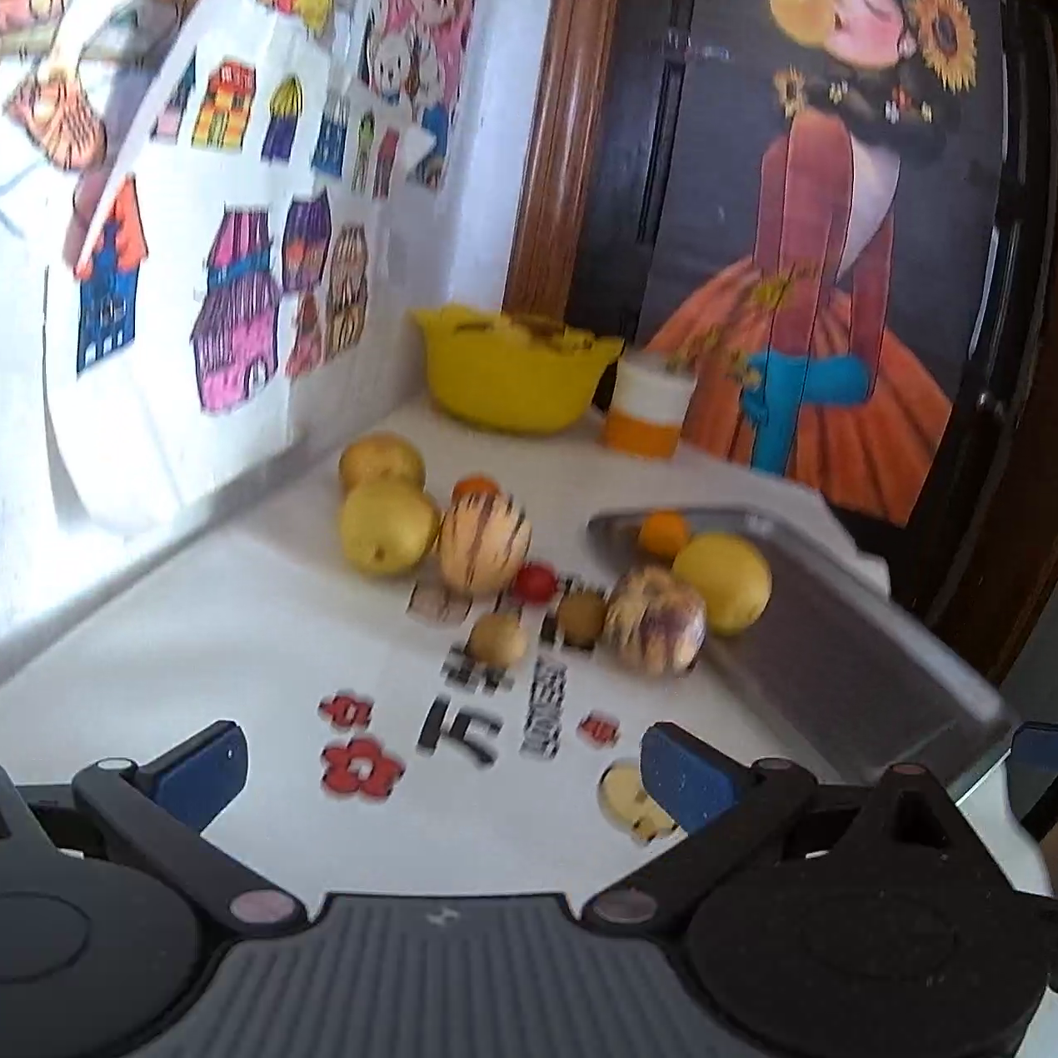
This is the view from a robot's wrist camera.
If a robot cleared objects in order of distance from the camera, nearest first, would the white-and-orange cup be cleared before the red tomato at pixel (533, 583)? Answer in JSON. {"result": "no"}
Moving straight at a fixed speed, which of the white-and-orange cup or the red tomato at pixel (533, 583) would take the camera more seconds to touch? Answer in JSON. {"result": "the white-and-orange cup"}
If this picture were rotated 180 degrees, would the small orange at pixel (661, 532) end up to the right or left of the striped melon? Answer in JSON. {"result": "left"}
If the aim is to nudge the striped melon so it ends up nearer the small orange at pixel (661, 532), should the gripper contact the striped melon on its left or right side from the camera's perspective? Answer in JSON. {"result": "left"}
